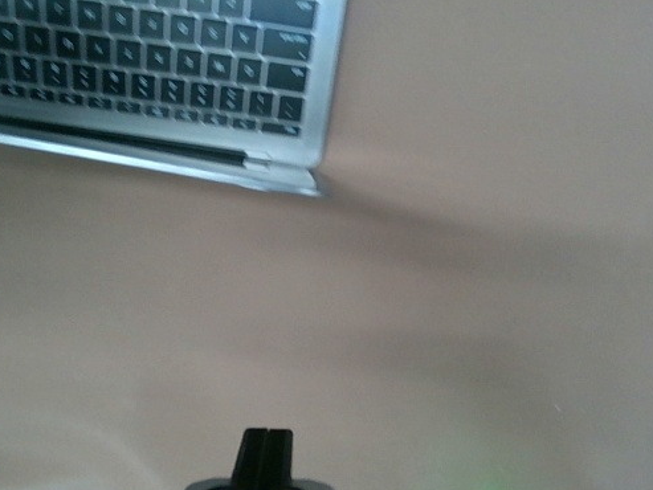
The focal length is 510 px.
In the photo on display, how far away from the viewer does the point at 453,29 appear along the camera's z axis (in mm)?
324

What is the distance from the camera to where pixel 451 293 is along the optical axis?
387 mm

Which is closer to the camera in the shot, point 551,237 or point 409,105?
point 409,105

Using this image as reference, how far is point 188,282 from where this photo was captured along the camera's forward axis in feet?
1.250

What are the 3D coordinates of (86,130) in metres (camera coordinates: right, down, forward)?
(-0.158, -0.076, 0.334)

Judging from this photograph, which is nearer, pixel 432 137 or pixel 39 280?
pixel 432 137

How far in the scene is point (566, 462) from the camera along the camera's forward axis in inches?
17.55

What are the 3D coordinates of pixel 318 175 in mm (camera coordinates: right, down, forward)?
(-6, -47, 354)

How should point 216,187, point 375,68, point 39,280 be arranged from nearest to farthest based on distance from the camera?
1. point 375,68
2. point 216,187
3. point 39,280

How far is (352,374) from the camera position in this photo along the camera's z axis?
0.411m

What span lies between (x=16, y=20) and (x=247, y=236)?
0.195 m

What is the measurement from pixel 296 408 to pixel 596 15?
34.9cm

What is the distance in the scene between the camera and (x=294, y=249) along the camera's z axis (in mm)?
373

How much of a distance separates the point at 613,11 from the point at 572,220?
132 mm

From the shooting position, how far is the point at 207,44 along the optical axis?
1.039ft

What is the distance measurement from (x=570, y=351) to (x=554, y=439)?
0.088m

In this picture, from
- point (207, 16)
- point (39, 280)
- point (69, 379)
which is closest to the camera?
point (207, 16)

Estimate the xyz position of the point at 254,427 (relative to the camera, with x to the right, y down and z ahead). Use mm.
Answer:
(-61, 156, 428)

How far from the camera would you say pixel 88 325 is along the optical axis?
0.393 meters

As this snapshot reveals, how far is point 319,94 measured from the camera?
32.9 cm

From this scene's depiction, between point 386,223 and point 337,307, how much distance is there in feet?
0.247

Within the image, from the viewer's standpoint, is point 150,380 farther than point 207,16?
Yes

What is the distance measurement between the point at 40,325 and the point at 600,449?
0.480 m
